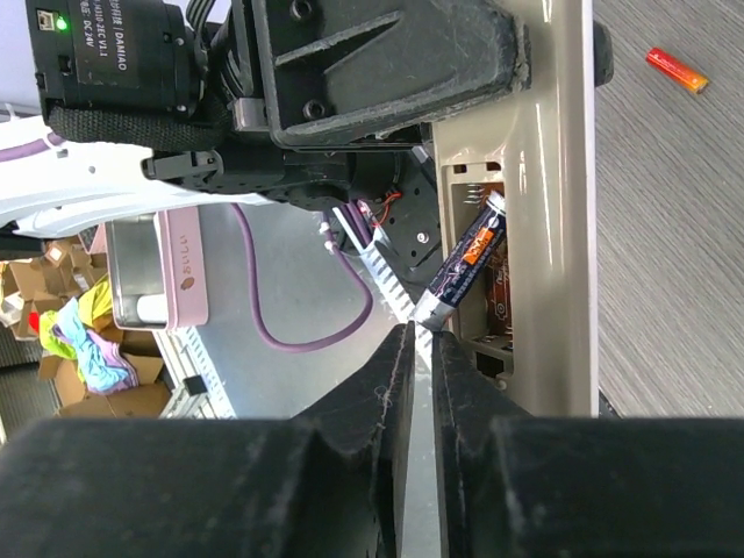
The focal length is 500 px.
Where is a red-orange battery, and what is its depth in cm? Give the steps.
Pixel: (659, 58)
Edges: (649, 51), (704, 88)
Size in the image = √((704 − 649)² + (88 − 51)²) = 66 px
True size ≈ 4.5 cm
Distance = focal length × true size / size in the image = 500 × 4.5 / 66 = 34.1 cm
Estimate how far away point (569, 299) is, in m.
0.118
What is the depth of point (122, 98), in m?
0.204
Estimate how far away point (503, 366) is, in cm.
13.8
